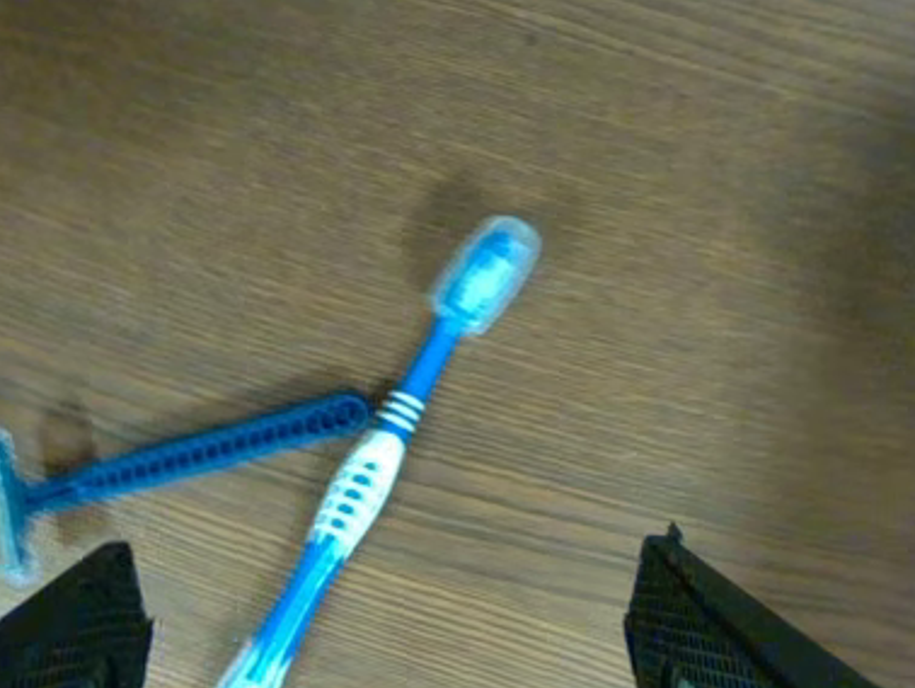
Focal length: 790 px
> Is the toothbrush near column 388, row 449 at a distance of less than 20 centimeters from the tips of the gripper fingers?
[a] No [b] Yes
[b] Yes
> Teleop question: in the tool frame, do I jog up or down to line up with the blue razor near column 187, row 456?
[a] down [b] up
[a] down
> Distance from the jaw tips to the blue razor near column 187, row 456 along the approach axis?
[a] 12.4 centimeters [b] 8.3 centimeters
[a] 12.4 centimeters
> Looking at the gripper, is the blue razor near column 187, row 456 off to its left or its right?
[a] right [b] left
[b] left
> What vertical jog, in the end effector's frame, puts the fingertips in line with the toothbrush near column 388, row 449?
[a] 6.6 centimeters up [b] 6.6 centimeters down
[b] 6.6 centimeters down
